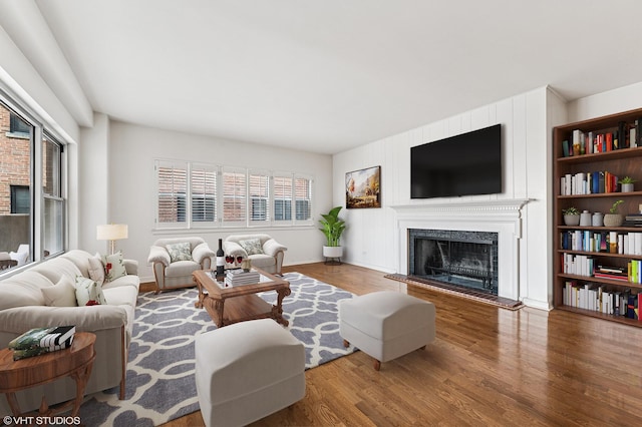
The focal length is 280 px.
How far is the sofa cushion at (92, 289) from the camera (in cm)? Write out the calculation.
Endpoints: (75, 291), (103, 291)
Physical size: about 22.4 cm
Size in pixels = 103 - 75 = 28 px
Distance from the camera = focal length * physical size / size in pixels = 280 * 22.4 / 28 = 224.0 cm
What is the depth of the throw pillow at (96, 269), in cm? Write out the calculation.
Endpoints: (94, 255), (101, 285)
Physical size: about 36.8 cm
Size in pixels = sqrt((101 - 94)^2 + (285 - 255)^2) = 31 px
Distance from the camera = focal length * physical size / size in pixels = 280 * 36.8 / 31 = 332.4 cm
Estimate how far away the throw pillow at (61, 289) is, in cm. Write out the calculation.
Endpoints: (41, 291), (75, 291)
Physical size: about 26.3 cm
Size in pixels = 75 - 41 = 34 px
Distance from the camera = focal length * physical size / size in pixels = 280 * 26.3 / 34 = 216.6 cm
